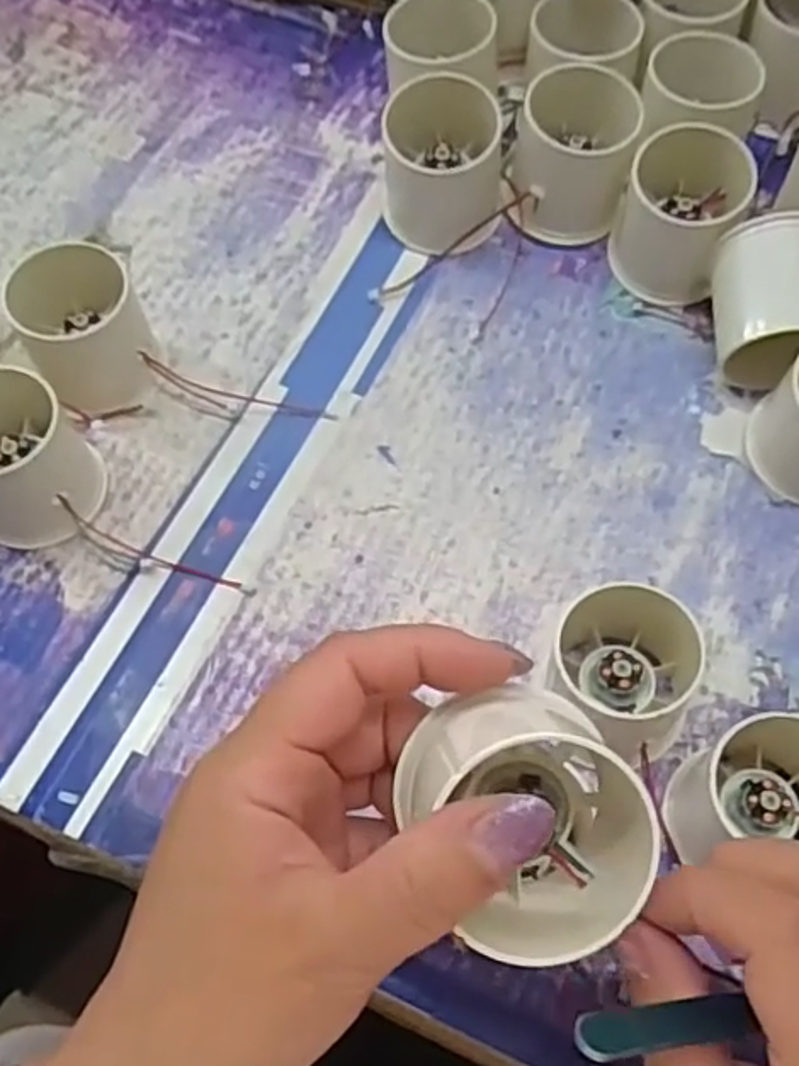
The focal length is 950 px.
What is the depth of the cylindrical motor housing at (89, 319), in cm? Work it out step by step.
Edge pixels: (50, 245), (115, 412)
True size ≈ 7.6 cm
Apparent size = √((115 - 50)² + (412 - 245)²) = 179 px
Depth = focal length · true size / apparent size = 950 · 7.6 / 179 = 40.3 cm
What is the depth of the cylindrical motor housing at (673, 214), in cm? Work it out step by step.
Edge pixels: (712, 124), (652, 303)
True size ≈ 8.3 cm
Apparent size = √((712 - 652)² + (303 - 124)²) = 189 px
Depth = focal length · true size / apparent size = 950 · 8.3 / 189 = 41.7 cm
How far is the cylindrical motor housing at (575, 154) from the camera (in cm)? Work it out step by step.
Edge pixels: (597, 64), (545, 243)
True size ≈ 8.4 cm
Apparent size = √((597 - 545)² + (243 - 64)²) = 186 px
Depth = focal length · true size / apparent size = 950 · 8.4 / 186 = 42.9 cm
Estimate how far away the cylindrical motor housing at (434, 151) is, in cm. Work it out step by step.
Edge pixels: (436, 73), (436, 255)
True size ≈ 8.1 cm
Apparent size = 255 - 73 = 182 px
Depth = focal length · true size / apparent size = 950 · 8.1 / 182 = 42.3 cm
